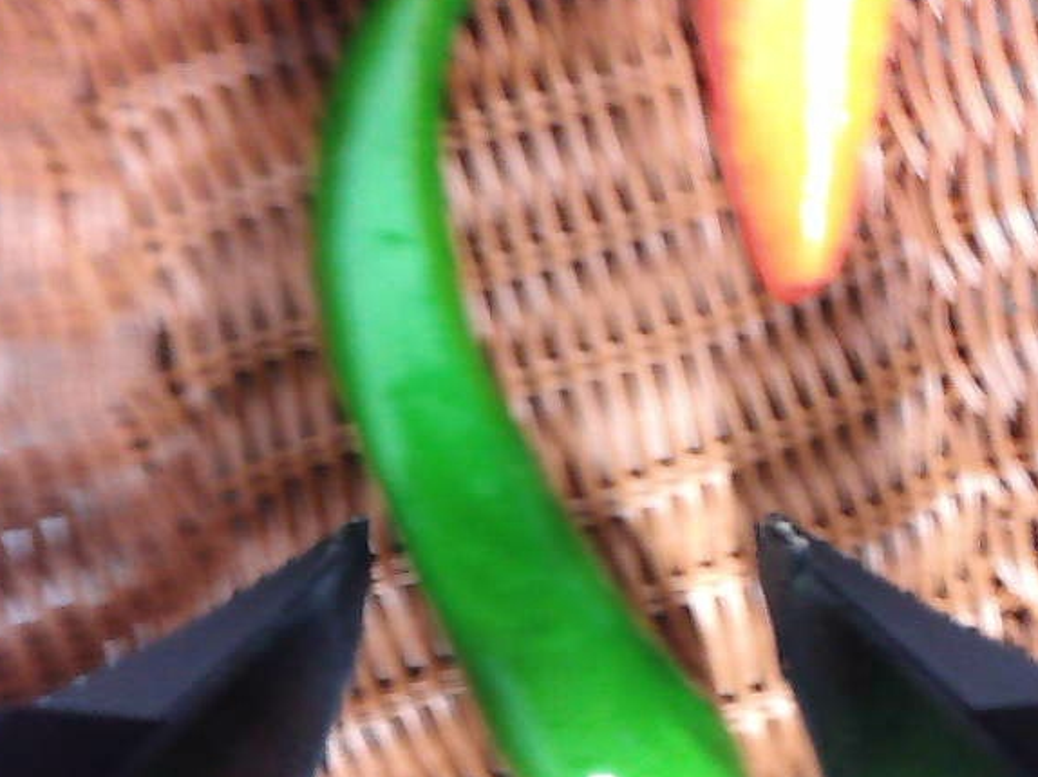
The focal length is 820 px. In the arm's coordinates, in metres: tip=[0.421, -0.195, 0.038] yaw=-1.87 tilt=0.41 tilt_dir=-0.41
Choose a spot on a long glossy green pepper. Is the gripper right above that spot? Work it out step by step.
Long glossy green pepper: pixel (451, 485)
Where the gripper would land: (566, 544)
Error right in the image ≈ -0.017 m
Error up in the image ≈ 0.011 m
Image right, in the arm's axes = (cos(yaw), sin(yaw)) = (cos(-1.87), sin(-1.87)) = (-0.295, -0.956)
Image up, in the arm's axes = (-sin(yaw), cos(yaw)) = (0.956, -0.295)
Move = error right × image right + error up × image up = -0.017 × (-0.295, -0.956) + 0.011 × (0.956, -0.295) = (0.016, 0.013) m
New position = tip + move = (0.421, -0.195) + (0.016, 0.013) = (0.437, -0.182) m
Length of the move = √(0.016² + 0.013²) = 0.021 m
Lined up (within 0.02 m)? 0.021 ≥ 0.02, so no
